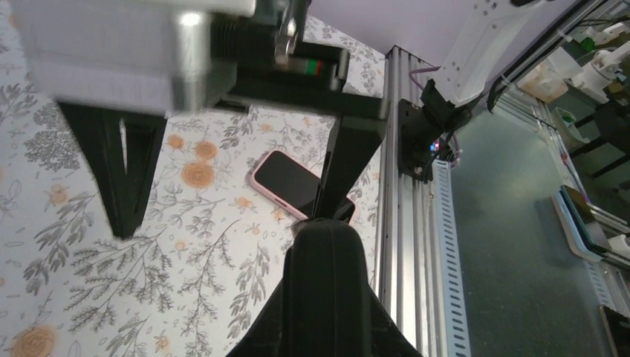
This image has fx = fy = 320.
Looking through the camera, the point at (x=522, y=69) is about 81 centimeters away.
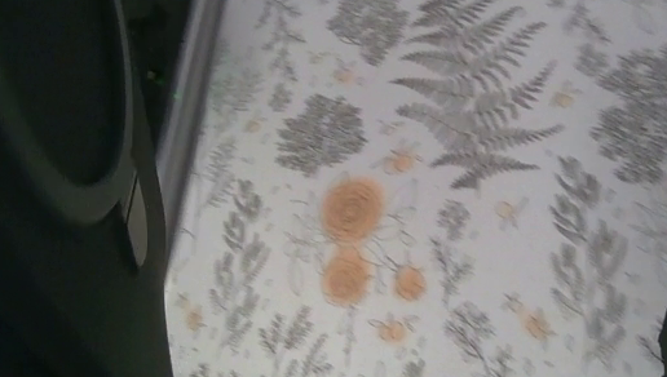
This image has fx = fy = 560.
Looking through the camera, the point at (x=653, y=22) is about 30 centimeters away.
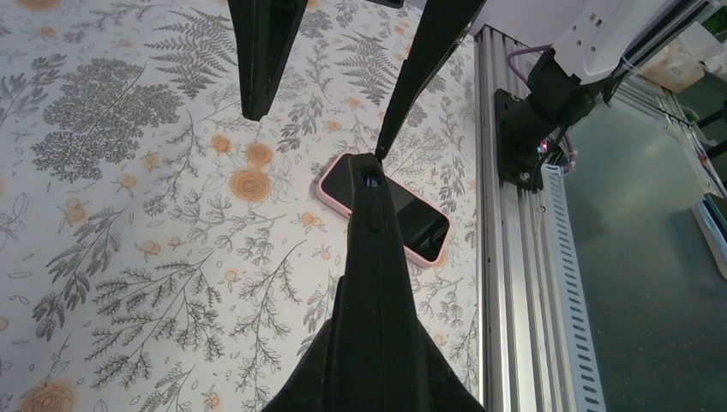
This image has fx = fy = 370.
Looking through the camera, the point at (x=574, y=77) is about 44 centimeters away.
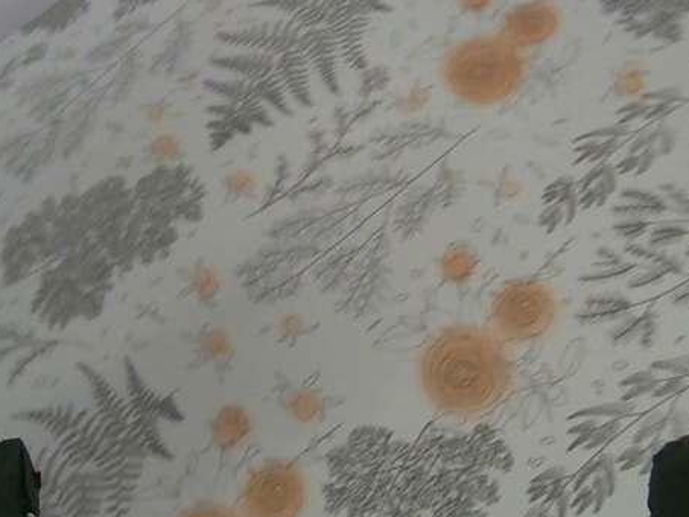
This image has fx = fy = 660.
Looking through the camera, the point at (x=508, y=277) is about 33 centimeters away.
